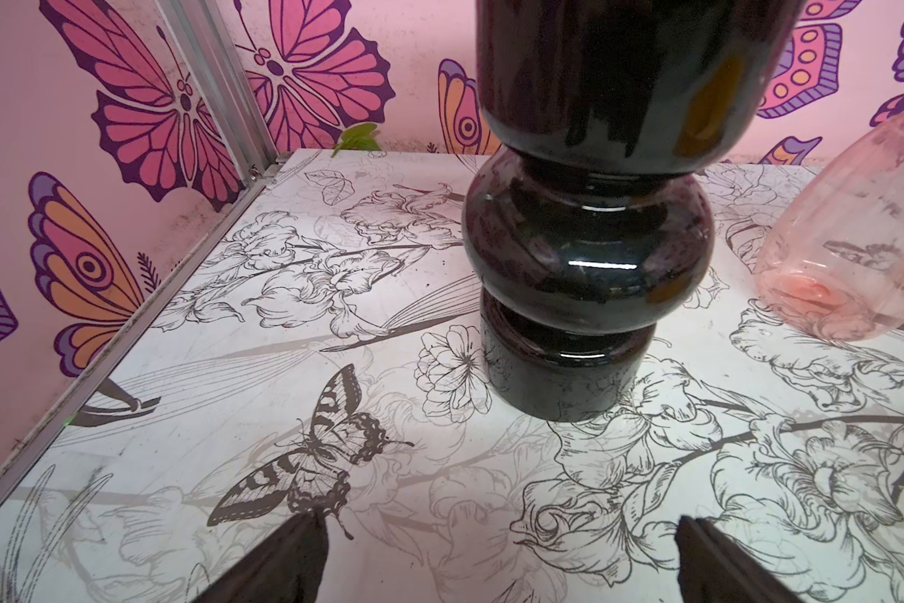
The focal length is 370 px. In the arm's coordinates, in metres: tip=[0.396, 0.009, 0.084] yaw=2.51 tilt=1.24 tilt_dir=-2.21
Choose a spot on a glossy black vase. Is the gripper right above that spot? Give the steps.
Glossy black vase: at (620, 88)
Spot straight below the gripper: (499, 598)
Offset right in the image ~ 0.029 m
Offset up in the image ~ 0.072 m
Image right, in the arm's axes = (cos(yaw), sin(yaw)) = (cos(2.51), sin(2.51)) = (-0.807, 0.590)
Image up, in the arm's axes = (-sin(yaw), cos(yaw)) = (-0.590, -0.807)
Move = offset right * image right + offset up * image up = 0.029 * (-0.807, 0.590) + 0.072 * (-0.590, -0.807) = (-0.066, -0.041) m
New position = tip + move = (0.396, 0.009) + (-0.066, -0.041) = (0.330, -0.032) m
Length of the move = sqrt((-0.066)**2 + (-0.041)**2) = 0.078 m
Lined up (within 0.02 m)? 0.078 >= 0.02, so no
